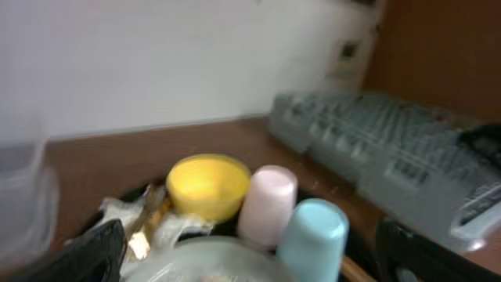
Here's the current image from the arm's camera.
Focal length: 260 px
Is the separation between the bowl @ <207, 184> and the tool tip below 5 in? -> no
